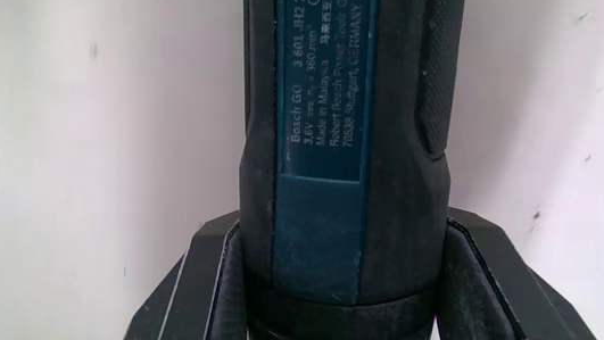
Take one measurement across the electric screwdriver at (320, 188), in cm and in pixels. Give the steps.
True span ≈ 3.5 cm
Endpoints: (240, 187), (448, 190)
Span in pixels = √((448 − 240)² + (190 − 187)²) = 208 px
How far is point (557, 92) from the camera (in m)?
0.094
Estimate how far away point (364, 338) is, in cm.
7.5
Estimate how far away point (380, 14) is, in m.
0.060
